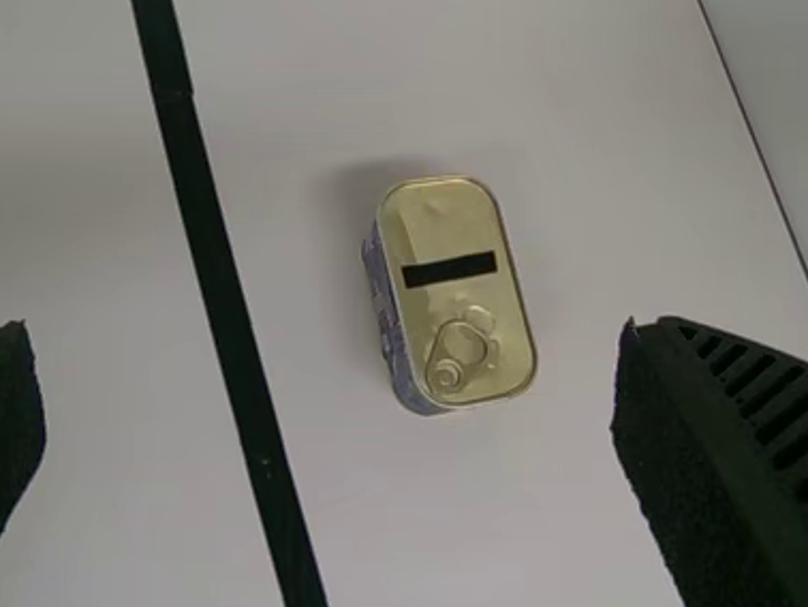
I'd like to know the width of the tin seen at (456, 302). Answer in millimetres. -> 64mm
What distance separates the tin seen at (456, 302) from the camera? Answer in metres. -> 0.361m
